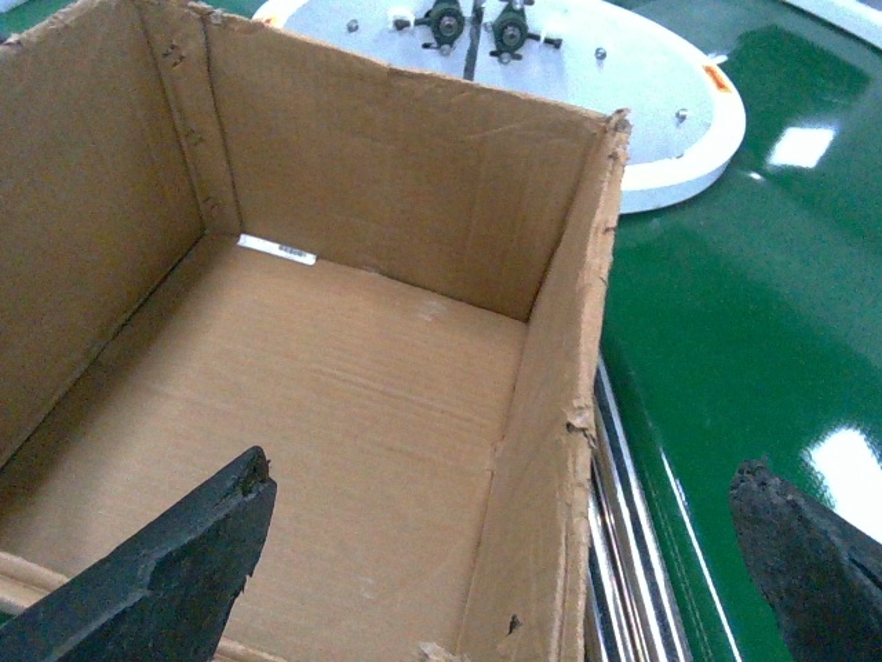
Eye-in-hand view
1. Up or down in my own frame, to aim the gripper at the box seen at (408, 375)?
down
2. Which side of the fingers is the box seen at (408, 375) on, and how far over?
left 4.6 cm
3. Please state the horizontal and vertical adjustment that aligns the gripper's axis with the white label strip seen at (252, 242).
left 18.8 cm, then down 9.4 cm
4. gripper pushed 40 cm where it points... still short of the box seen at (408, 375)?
no
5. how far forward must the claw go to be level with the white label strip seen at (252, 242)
approximately 37.8 cm
